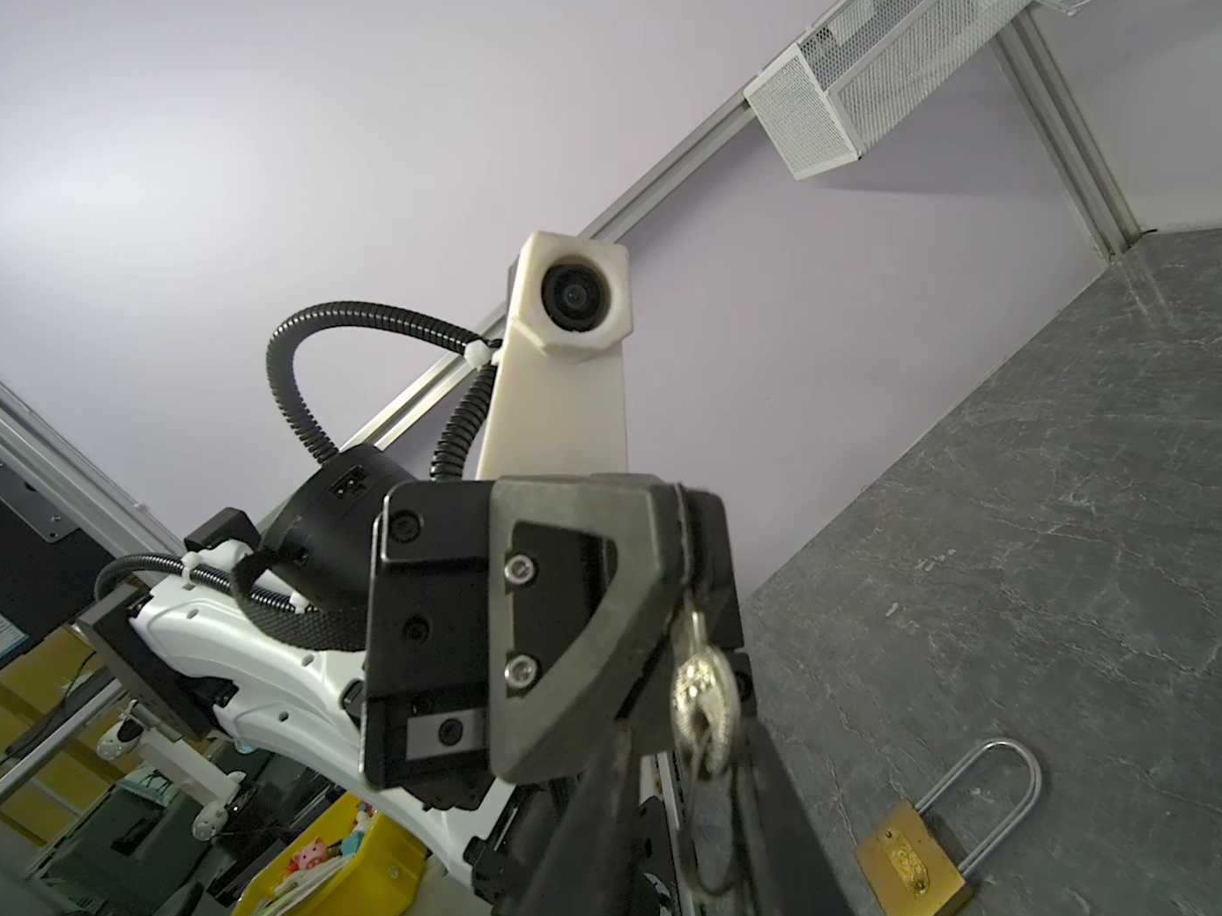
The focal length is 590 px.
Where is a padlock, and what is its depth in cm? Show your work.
Location: (923, 885)
Edges: (881, 905), (1032, 754)
Span in the image = sqrt((1032 - 881)**2 + (905 - 754)**2) = 214 px
True span ~ 11.7 cm
Depth = focal length * true span / span in the image = 590 * 11.7 / 214 = 32.3 cm
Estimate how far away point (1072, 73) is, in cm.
64.9
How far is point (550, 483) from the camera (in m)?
0.131
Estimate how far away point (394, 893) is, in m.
0.641
